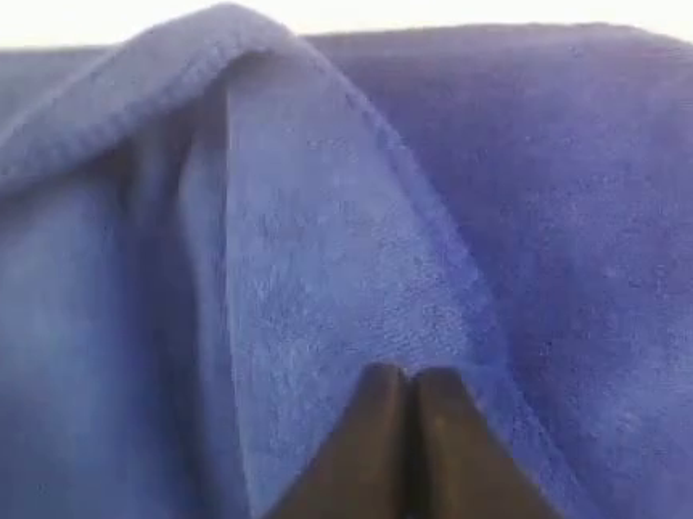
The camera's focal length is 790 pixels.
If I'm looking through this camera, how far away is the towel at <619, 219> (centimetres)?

15.2 centimetres

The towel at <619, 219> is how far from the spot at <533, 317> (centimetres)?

2.6 centimetres

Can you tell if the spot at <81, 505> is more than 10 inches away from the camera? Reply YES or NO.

NO

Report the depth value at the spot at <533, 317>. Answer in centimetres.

15.5 centimetres

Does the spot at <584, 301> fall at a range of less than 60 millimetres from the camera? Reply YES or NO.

NO

